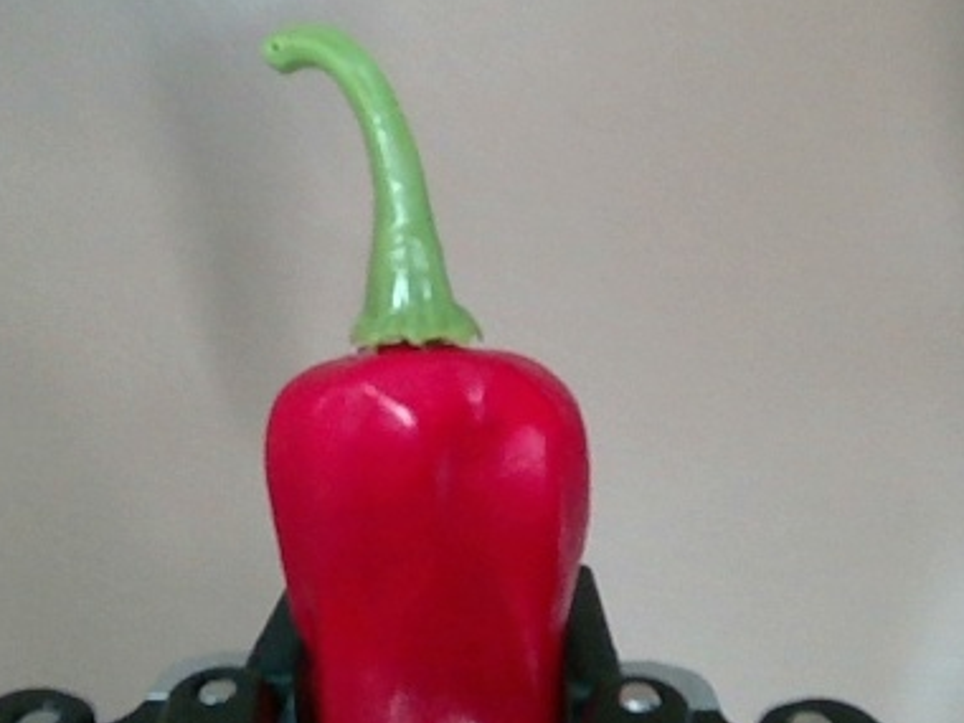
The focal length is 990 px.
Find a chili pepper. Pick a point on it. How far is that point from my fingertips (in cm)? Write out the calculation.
Where the fingertips would meet: pixel (446, 656), depth ≈ 16.4 cm
Chili pepper: pixel (427, 607), depth ≈ 11.9 cm
Forward = object depth - fingertip depth = 11.9 - 16.4 = -4.5 cm
Right of the fingertips ≈ 0.1 cm
Down from the fingertips ≈ -2.3 cm
Distance = √(forward² + right² + down²) = √((-4.5)² + 0.1² + (-2.3)²) = 5.1 cm
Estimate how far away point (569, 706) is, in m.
0.124
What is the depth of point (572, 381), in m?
0.346
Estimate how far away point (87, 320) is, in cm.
31.4
